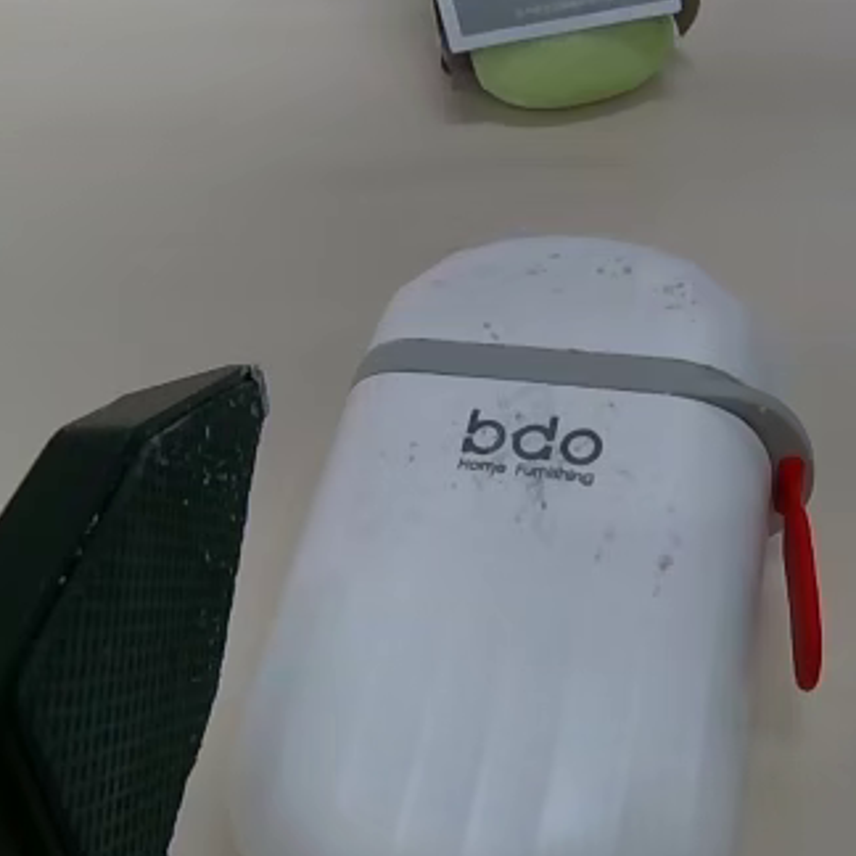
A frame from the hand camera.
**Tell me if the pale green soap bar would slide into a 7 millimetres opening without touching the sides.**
no

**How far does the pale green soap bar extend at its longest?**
47 millimetres

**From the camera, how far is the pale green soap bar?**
251 millimetres

